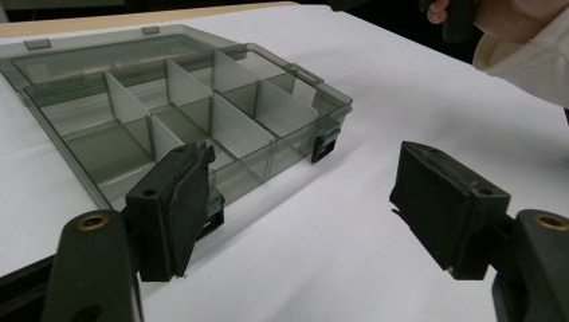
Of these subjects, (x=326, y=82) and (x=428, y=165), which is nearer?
(x=428, y=165)

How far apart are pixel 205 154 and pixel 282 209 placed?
11.0cm

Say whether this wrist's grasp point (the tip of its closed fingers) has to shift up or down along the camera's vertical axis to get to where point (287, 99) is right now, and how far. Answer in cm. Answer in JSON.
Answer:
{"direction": "up", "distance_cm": 5.1}

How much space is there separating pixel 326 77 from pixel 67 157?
294 mm

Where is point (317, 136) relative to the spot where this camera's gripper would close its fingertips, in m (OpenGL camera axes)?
(0.015, 0.021, -0.112)

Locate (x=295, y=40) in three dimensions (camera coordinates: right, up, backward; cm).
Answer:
(1.7, 18.4, -44.4)

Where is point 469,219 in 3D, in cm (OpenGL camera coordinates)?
(4.6, -1.4, -7.2)

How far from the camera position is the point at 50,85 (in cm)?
19.3

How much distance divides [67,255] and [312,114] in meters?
0.182

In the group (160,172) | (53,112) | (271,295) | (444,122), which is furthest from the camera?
(444,122)

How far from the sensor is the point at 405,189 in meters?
0.096

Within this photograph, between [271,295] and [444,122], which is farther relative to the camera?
[444,122]

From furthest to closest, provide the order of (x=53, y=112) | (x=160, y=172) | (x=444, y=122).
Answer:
(x=444, y=122) > (x=53, y=112) > (x=160, y=172)

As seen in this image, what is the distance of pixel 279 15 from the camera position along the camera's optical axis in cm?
52.0

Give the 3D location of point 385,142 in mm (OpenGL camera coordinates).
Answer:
(99, 18, -285)

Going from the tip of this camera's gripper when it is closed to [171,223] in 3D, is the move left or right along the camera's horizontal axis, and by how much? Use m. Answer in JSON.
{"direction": "left", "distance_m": 0.038}

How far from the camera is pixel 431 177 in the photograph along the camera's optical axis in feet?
0.275

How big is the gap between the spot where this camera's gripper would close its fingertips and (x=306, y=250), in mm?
86

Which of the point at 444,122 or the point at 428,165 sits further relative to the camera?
the point at 444,122

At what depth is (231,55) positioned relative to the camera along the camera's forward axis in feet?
0.943

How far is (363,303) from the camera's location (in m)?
0.161

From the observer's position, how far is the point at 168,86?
0.252 meters

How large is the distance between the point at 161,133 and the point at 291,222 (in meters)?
0.100

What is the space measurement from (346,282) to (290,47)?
343mm

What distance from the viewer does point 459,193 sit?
7.4 cm

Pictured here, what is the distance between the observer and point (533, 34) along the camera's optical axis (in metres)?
0.254

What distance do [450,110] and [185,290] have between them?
363 millimetres
